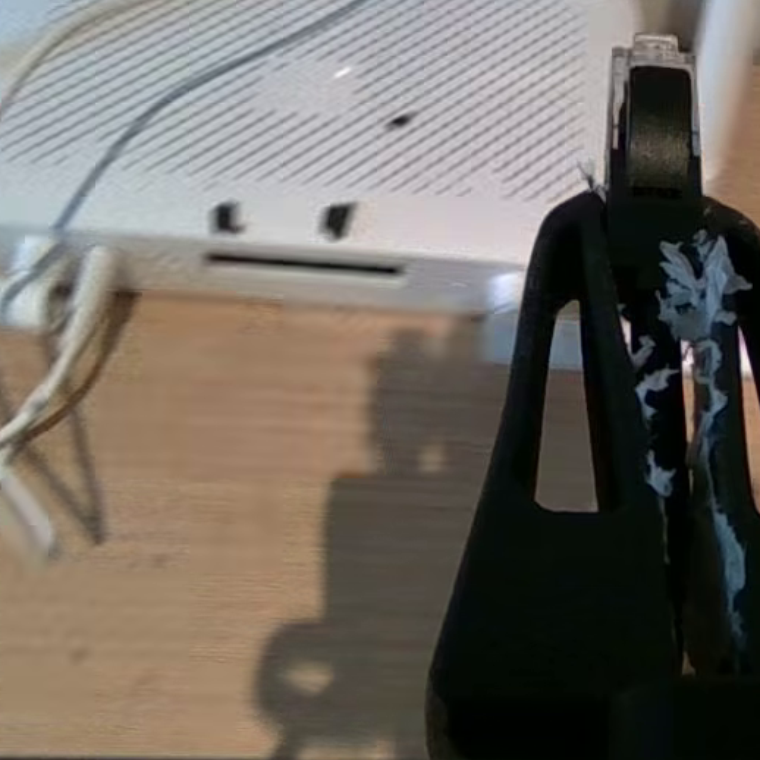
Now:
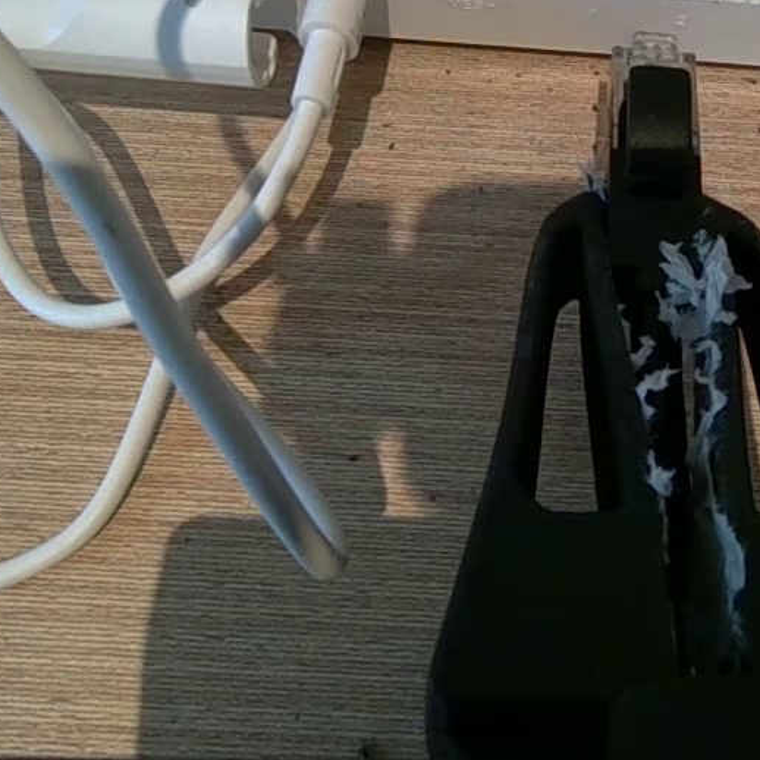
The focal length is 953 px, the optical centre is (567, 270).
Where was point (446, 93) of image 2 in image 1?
[166, 321]
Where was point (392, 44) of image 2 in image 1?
[135, 296]
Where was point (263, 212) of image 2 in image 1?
[44, 399]
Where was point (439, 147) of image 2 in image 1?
[156, 352]
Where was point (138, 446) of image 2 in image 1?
out of view
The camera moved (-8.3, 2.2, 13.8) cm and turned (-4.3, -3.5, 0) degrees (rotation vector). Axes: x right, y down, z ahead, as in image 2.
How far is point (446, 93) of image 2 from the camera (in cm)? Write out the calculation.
In image 1: (166, 321)
Lens distortion: small
With the camera's turn undone = (166, 321) rotated by (4.3, 3.5, 0) degrees = (233, 249)
Disparity in x = 233 - 446 = -213 px
Pixels from centre = 233 - 567 = -334 px
Depth = (focal length · move right - pixels from centre · move ahead) / disparity = (953 · (-8.3) - (-334) · 13.8) / (-213) = (-7909.9 - (-4609.2)) / (-213) = -3300.7 / (-213) = 15.5 cm
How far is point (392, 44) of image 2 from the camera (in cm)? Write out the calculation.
In image 1: (135, 296)
Lens distortion: small
With the camera's turn undone = (135, 296) rotated by (4.3, 3.5, 0) degrees = (203, 225)
Disparity in x = 203 - 392 = -189 px
Pixels from centre = 203 - 567 = -364 px
Depth = (focal length · move right - pixels from centre · move ahead) / disparity = (953 · (-8.3) - (-364) · 13.8) / (-189) = (-7909.9 - (-5023.2)) / (-189) = -2886.7 / (-189) = 15.3 cm
